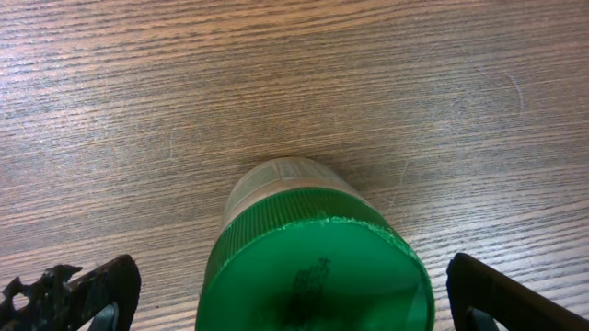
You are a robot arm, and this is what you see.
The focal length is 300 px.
(1) Left/right offset of the green-lidded jar with respect to the end effector in centimeters?
Solution: Something like 0.6 cm right.
